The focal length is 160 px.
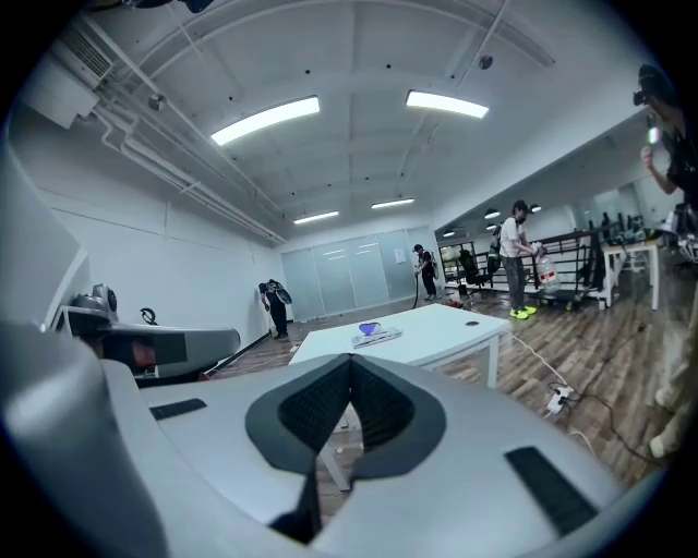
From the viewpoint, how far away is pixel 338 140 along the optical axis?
8.829 feet

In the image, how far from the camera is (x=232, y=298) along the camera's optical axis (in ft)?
9.435

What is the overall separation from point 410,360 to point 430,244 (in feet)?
18.398

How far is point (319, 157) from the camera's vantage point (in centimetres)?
300.9

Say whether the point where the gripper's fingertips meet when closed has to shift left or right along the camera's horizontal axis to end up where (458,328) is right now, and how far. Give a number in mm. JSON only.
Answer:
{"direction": "right", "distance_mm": 451}

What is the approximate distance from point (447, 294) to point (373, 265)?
2.414 meters

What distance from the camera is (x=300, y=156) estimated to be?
2889 mm

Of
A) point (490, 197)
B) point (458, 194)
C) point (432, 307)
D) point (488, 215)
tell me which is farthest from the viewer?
point (488, 215)

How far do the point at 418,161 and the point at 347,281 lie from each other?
12.740 ft

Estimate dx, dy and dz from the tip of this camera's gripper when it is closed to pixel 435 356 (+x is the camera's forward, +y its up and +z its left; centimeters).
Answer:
(36.2, -20.9, -28.1)

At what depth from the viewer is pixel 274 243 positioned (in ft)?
17.481

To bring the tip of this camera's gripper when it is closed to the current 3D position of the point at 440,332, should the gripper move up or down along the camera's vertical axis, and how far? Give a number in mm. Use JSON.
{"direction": "down", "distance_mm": 179}

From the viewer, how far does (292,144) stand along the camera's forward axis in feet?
8.366

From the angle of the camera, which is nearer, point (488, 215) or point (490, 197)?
point (490, 197)

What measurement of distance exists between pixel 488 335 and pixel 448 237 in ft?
19.735

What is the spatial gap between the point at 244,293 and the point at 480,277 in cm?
526.1

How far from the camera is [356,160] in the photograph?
3.419 m

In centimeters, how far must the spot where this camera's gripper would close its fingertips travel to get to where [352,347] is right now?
63.0

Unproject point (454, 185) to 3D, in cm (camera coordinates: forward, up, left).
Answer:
(360.9, 239.3, -272.3)

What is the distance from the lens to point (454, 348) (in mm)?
473

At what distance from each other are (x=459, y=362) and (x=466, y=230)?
19.022ft

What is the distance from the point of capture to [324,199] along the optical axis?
4674mm

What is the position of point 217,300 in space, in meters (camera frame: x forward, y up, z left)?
(2.447, -0.429, 2.377)

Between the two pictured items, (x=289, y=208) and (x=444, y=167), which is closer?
(x=444, y=167)

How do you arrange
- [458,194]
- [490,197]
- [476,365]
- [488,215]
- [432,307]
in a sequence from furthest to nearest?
[488,215]
[458,194]
[490,197]
[476,365]
[432,307]

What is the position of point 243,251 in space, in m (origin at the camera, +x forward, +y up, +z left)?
(3.583, 0.613, 2.620)

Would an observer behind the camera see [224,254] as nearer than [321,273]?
Yes
